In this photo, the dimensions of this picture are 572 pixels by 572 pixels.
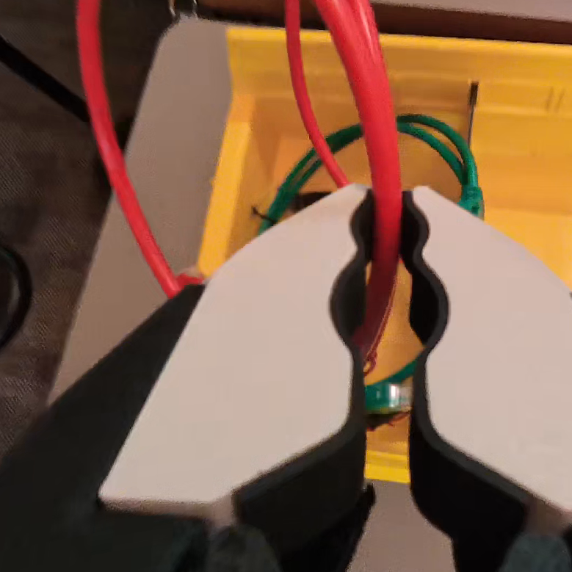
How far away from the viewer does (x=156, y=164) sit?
1.420ft

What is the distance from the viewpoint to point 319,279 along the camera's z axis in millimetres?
99

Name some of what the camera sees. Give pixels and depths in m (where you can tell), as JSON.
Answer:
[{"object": "red ethernet cord", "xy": [356, 51]}, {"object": "green cord", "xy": [457, 154]}, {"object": "green plug", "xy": [389, 397], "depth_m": 0.278}]

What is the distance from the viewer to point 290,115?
0.38m

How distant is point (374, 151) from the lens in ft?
0.37

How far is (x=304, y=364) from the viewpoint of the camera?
8.5cm

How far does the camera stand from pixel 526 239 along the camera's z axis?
0.35 meters
